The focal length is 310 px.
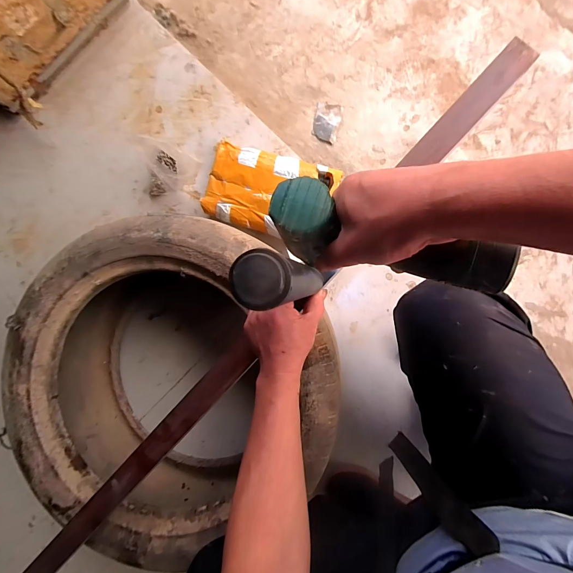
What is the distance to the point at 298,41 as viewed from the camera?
820 millimetres

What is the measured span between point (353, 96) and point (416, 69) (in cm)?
16.9

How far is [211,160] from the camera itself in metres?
0.734

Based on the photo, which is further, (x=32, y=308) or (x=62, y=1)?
(x=62, y=1)

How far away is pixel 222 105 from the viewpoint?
2.443 feet

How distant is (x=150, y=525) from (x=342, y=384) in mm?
444

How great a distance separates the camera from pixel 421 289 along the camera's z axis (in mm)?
372

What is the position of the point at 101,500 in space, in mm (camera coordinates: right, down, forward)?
(-283, 329, 483)

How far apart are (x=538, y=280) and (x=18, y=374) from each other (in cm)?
109.7

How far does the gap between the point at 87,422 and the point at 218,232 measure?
23.62 inches

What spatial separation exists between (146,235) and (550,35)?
1.068 meters

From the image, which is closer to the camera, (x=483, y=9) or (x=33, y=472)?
(x=33, y=472)

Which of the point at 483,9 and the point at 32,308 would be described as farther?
the point at 483,9

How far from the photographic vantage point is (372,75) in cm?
78.9

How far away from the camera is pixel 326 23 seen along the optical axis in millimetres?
814

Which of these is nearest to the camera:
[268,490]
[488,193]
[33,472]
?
[488,193]

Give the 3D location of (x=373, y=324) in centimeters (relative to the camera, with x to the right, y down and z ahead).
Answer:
(19.5, 8.6, 67.8)

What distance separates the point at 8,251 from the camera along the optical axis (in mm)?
829

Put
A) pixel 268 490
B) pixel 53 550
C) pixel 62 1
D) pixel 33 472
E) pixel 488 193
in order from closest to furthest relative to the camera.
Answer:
pixel 488 193, pixel 268 490, pixel 53 550, pixel 33 472, pixel 62 1

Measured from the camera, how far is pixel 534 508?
32.6 cm

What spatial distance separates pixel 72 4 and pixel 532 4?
3.626 feet

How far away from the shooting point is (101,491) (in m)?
0.480

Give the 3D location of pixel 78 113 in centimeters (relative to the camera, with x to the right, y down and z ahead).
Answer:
(-52.6, -43.9, 81.1)
